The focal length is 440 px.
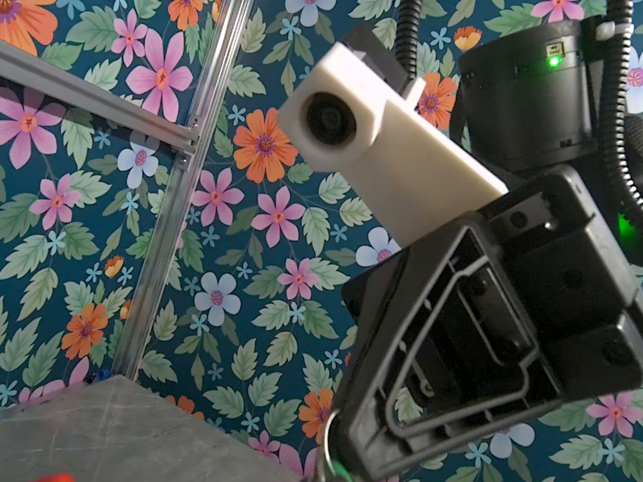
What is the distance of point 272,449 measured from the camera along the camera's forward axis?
73.7 cm

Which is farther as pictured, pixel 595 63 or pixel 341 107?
pixel 595 63

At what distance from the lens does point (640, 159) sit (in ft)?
0.701

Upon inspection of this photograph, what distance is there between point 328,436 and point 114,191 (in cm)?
63.5

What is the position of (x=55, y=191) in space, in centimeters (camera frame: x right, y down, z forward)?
(-33.8, -5.9, 56.1)

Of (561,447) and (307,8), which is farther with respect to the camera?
(307,8)

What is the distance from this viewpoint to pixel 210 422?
766 millimetres

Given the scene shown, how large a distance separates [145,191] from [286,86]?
285 mm

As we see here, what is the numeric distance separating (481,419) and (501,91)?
146 millimetres

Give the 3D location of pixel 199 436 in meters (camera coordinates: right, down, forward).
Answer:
(-0.185, 0.277, 0.657)

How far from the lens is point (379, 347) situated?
0.411 ft

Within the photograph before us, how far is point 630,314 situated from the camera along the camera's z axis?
0.139 m

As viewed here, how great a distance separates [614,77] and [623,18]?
2.4 cm

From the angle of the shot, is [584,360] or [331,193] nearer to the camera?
[584,360]

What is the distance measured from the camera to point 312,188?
0.731m

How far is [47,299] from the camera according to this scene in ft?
1.969

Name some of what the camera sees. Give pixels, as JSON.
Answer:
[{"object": "keyring", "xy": [329, 440]}]

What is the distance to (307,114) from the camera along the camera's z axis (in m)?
0.162
